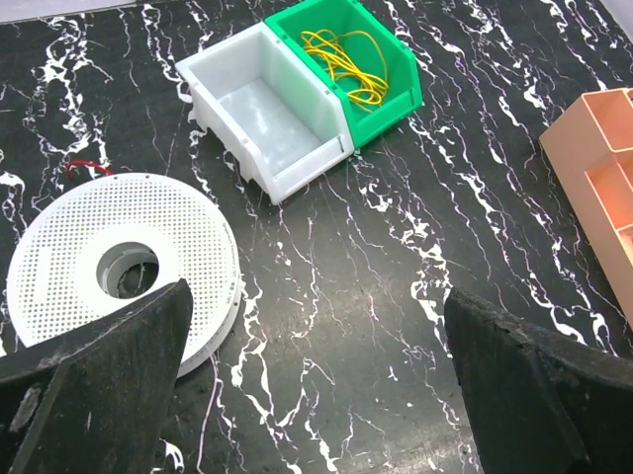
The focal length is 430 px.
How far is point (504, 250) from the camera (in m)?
0.52
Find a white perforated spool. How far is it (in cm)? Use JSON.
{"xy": [135, 207], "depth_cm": 40.7}
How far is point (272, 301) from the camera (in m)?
0.46
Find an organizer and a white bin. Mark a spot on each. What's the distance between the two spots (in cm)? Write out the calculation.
Organizer: pixel (618, 170), depth ≈ 51.1 cm
White bin: pixel (266, 106), depth ≈ 54.9 cm
Gap in the image plane ≈ 43.9 cm
Depth gap = 54.9 - 51.1 = 3.8 cm
Total distance = √(gap in the image plane² + depth gap²) = √(43.9² + 3.8²) = 44.1 cm
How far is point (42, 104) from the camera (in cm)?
50.8
